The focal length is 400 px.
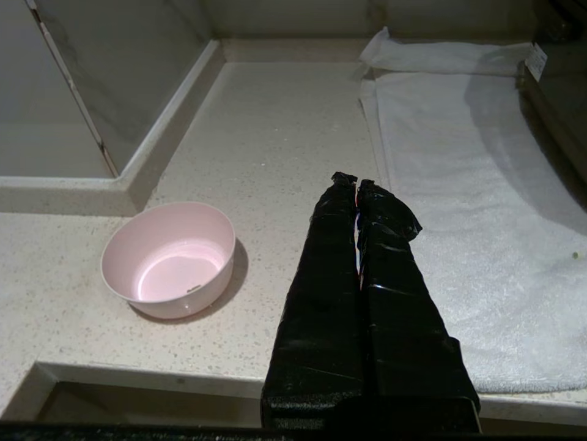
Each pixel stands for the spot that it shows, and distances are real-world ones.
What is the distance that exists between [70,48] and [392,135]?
0.374m

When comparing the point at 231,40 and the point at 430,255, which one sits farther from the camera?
the point at 231,40

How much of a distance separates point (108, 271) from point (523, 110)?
55.3 centimetres

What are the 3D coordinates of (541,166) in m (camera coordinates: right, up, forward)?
(0.296, 0.064, 0.457)

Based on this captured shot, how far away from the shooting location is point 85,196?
1.438ft

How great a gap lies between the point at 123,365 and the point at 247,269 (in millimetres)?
136

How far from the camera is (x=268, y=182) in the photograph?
1.592 feet

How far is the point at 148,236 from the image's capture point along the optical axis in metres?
0.406

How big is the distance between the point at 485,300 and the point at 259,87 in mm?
474

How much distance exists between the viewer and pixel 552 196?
0.420m

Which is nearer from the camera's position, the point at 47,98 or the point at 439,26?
the point at 47,98

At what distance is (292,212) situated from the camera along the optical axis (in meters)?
0.446

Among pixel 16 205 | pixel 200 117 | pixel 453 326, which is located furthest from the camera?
pixel 200 117

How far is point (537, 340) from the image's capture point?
315 millimetres

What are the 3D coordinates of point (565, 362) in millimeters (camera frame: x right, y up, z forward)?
(217, -113, 301)

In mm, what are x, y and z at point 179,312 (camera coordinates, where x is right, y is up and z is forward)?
(-99, -81, 352)

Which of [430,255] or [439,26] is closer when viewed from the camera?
[430,255]

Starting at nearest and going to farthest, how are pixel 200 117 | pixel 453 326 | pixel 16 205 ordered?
pixel 453 326, pixel 16 205, pixel 200 117

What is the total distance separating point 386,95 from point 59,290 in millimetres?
494

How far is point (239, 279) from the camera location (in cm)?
39.0

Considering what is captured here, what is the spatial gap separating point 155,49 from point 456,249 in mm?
435

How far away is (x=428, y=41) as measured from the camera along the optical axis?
68.3cm

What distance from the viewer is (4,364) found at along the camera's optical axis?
34.7 centimetres
